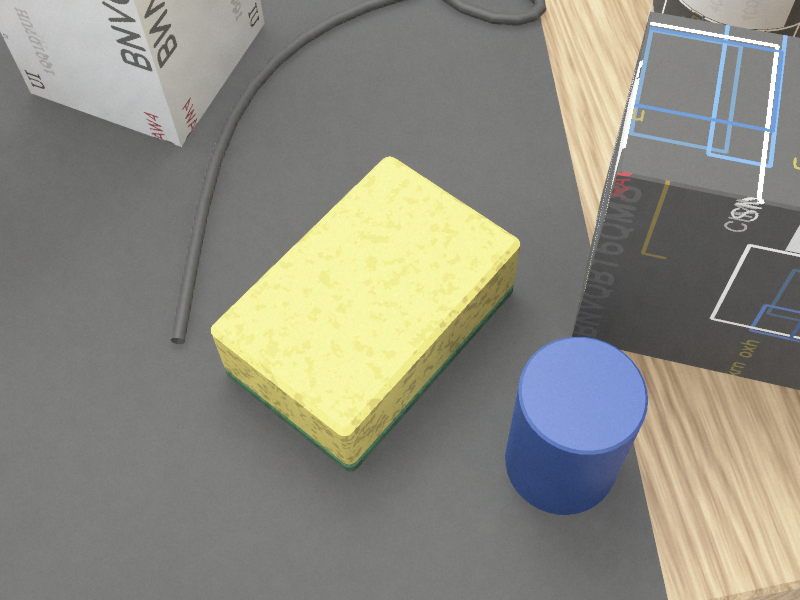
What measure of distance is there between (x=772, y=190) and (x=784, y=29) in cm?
14.5

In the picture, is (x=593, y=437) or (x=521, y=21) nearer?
(x=593, y=437)

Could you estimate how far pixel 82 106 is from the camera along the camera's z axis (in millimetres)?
422

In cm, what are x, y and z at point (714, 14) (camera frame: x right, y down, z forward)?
(12.0, -10.9, 39.4)

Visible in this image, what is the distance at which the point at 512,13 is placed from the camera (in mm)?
443

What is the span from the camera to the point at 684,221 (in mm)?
294

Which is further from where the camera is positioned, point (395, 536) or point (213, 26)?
point (213, 26)

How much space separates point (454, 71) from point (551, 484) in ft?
0.635

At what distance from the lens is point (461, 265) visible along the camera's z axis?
0.346 meters

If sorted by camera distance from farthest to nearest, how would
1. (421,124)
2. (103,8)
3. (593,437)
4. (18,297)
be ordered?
(421,124) > (18,297) > (103,8) > (593,437)

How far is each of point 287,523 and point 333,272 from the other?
8.4 cm

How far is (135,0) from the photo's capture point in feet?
1.140

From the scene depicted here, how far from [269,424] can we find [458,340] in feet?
0.234

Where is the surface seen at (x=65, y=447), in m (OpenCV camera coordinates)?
(-0.115, 0.051, 0.354)

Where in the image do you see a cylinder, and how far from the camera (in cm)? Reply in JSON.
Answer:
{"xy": [573, 424], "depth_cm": 29.4}

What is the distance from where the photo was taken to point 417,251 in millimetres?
349

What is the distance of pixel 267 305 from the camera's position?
34.0cm

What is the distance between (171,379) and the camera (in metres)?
0.366
